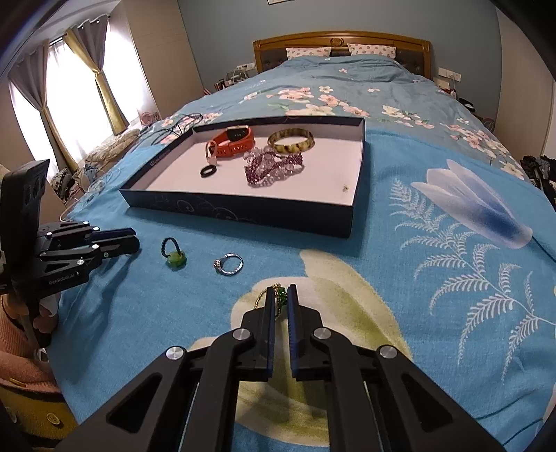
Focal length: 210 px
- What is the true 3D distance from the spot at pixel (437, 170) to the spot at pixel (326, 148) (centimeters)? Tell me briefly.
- distance from the spot at pixel (437, 170) to the spot at pixel (326, 148) is roughly 14.2 centimeters
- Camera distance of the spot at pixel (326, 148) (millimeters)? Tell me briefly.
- From where the picture was taken, the spot at pixel (326, 148) is about 245 millimeters away.
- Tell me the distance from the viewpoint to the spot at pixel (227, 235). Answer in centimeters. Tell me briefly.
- The range from the camera to the spot at pixel (227, 235) is 17.9 centimeters.
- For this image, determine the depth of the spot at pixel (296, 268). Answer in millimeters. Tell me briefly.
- In this image, the depth of the spot at pixel (296, 268) is roughly 146 millimeters.
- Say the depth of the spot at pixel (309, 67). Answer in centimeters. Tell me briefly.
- Along the camera's viewing axis, the spot at pixel (309, 67) is 131.3 centimeters out.
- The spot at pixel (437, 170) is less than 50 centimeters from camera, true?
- Yes
